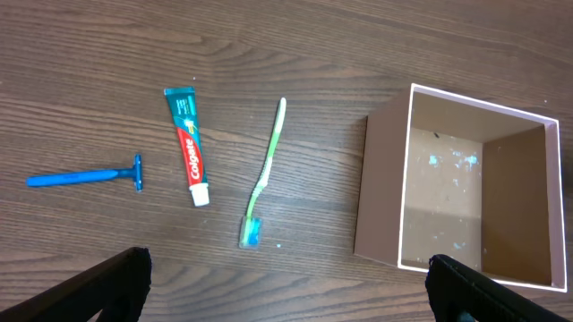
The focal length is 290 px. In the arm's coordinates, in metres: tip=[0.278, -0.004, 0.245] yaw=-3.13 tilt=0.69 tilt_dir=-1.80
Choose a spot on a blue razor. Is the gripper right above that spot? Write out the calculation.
Blue razor: pixel (72, 178)
Spot straight below the gripper: (244, 234)
Gap right in the picture ≈ -0.182 m
Gap up in the picture ≈ 0.055 m
Picture right, in the arm's axes = (cos(yaw), sin(yaw)) = (cos(-3.13), sin(-3.13)) = (-1.000, -0.012)
Picture up, in the arm's axes = (-sin(yaw), cos(yaw)) = (0.012, -1.000)
Move = gap right · picture right + gap up · picture up = -0.182 · (-1.000, -0.012) + 0.055 · (0.012, -1.000) = (0.183, -0.053) m
Target = tip + move = (0.278, -0.004) + (0.183, -0.053) = (0.461, -0.057) m
Length of the move = √(0.183² + (-0.053)²) = 0.191 m
Lined up (within 0.02 m)? 0.191 ≥ 0.02, so no
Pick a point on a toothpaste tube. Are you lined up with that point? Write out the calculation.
Toothpaste tube: pixel (180, 97)
Spot straight below the gripper: (244, 234)
Gap right in the picture ≈ -0.083 m
Gap up in the picture ≈ 0.158 m
Picture right, in the arm's axes = (cos(yaw), sin(yaw)) = (cos(-3.13), sin(-3.13)) = (-1.000, -0.012)
Picture up, in the arm's axes = (-sin(yaw), cos(yaw)) = (0.012, -1.000)
Move = gap right · picture right + gap up · picture up = -0.083 · (-1.000, -0.012) + 0.158 · (0.012, -1.000) = (0.085, -0.157) m
Target = tip + move = (0.278, -0.004) + (0.085, -0.157) = (0.363, -0.161) m
Length of the move = √(0.085² + (-0.157)²) = 0.179 m
Lined up (within 0.02 m)? 0.179 ≥ 0.02, so no
